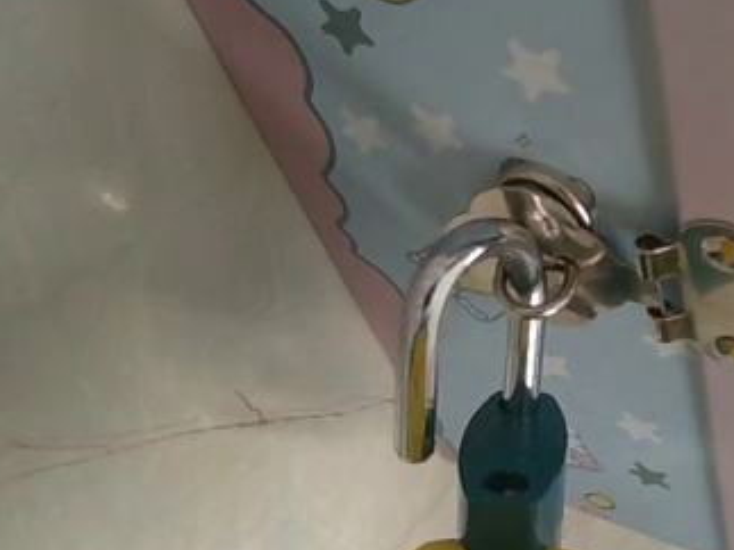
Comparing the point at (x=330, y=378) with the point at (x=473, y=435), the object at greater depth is the point at (x=330, y=378).
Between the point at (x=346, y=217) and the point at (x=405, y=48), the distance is 39 mm.
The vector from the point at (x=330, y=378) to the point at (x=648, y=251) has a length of 69 mm.
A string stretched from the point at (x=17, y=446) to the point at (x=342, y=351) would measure 53 mm.
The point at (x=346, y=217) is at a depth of 123 mm.
